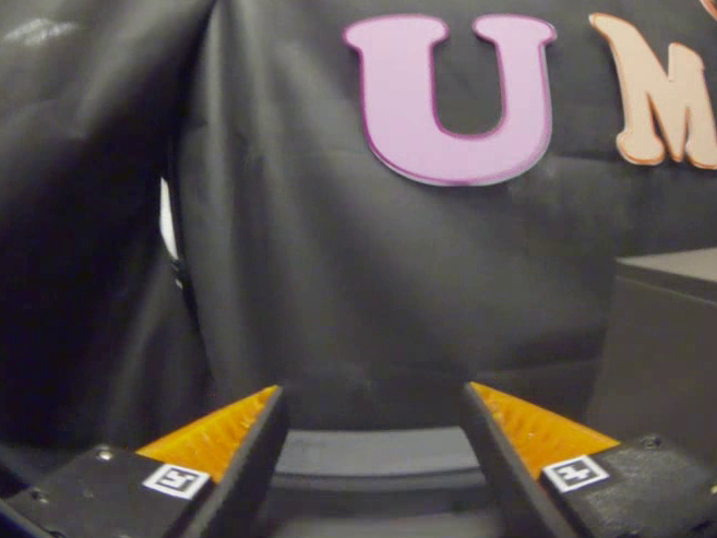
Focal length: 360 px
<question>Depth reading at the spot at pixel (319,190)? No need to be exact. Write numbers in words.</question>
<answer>thirty-four centimetres</answer>
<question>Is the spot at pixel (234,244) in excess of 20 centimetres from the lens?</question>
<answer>yes</answer>
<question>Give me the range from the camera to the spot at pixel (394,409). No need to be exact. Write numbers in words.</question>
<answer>thirty-seven centimetres</answer>
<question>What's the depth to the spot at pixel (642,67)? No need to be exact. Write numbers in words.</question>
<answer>twenty-seven centimetres</answer>
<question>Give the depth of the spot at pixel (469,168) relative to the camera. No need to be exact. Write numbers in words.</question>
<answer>thirty-two centimetres</answer>
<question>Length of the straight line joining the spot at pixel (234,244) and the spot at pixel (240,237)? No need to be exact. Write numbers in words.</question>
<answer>one centimetre</answer>
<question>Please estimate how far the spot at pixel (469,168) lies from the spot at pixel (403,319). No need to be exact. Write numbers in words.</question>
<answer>eighteen centimetres</answer>
